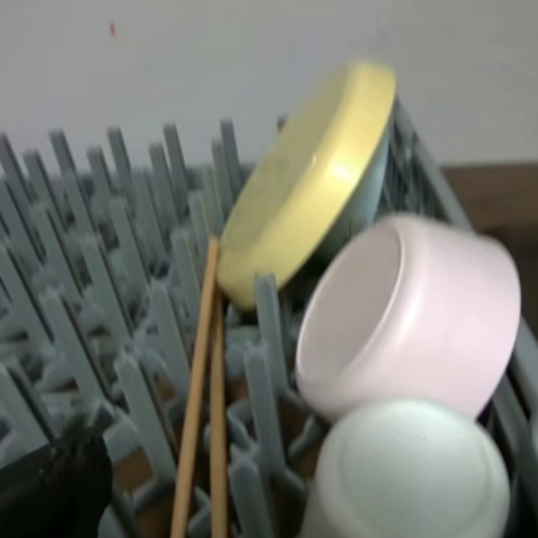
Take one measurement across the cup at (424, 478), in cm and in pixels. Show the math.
Actual span ≈ 5.7 cm
Edge pixels: (315, 478), (507, 478)
Span in pixels = 507 − 315 = 192 px
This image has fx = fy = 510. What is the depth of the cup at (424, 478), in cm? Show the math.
Distance = focal length × actual span ÷ span in pixels = 510 × 5.7 ÷ 192 = 15.1 cm
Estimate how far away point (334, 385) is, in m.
0.210
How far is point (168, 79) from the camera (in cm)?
54.0
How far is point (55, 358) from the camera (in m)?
0.327
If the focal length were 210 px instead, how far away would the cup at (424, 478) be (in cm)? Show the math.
Distance = focal length × actual span ÷ span in pixels = 210 × 5.7 ÷ 192 = 6.2 cm
